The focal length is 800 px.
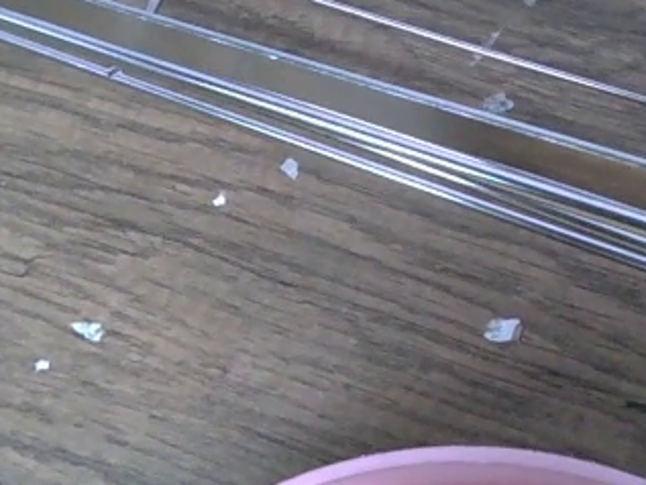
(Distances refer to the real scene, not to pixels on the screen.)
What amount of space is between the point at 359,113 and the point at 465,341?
107 mm

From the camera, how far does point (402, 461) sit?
0.531 ft

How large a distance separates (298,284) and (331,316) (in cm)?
1.4

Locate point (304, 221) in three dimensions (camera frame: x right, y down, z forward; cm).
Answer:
(-0.5, -0.6, 23.2)

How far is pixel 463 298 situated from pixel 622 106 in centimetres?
7.2

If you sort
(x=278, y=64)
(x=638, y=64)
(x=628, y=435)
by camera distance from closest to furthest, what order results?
(x=278, y=64) < (x=628, y=435) < (x=638, y=64)

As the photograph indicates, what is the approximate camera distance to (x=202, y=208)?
24.0 centimetres

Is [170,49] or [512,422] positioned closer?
[170,49]

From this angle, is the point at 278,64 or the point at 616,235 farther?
the point at 616,235

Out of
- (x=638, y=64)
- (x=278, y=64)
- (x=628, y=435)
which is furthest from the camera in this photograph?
(x=638, y=64)

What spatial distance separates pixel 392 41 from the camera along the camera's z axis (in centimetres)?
24.2

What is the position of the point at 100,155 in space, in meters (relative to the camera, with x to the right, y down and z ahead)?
(-0.068, -0.027, 0.251)

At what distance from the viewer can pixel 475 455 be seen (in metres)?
0.16

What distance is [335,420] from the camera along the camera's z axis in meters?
0.21

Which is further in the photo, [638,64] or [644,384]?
[638,64]

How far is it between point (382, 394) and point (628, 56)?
4.76 inches

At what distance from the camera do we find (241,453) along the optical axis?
21.7cm

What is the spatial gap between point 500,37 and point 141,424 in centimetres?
15.3

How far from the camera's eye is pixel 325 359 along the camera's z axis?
220 millimetres

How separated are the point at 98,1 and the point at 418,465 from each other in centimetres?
10.5

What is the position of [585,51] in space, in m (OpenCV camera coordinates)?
(0.078, -0.056, 0.229)

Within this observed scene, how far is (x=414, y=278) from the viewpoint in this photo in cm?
22.1

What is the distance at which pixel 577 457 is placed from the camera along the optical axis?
19.9cm
